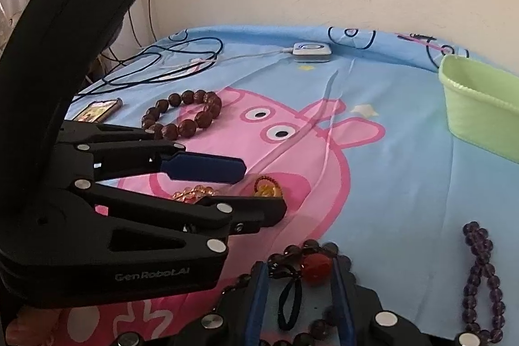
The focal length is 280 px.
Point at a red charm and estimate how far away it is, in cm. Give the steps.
Position in the image: (314, 266)
Edge pixels: (316, 253), (316, 284)
Span in pixels = 284 - 253 = 31 px
Physical span ~ 1.5 cm
Depth = focal length * physical span / span in pixels = 280 * 1.5 / 31 = 13.5 cm
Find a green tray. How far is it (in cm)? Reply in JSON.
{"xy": [498, 111], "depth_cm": 17.5}
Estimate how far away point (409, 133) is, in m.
0.228
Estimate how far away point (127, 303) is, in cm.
12.4
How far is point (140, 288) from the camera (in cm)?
7.6
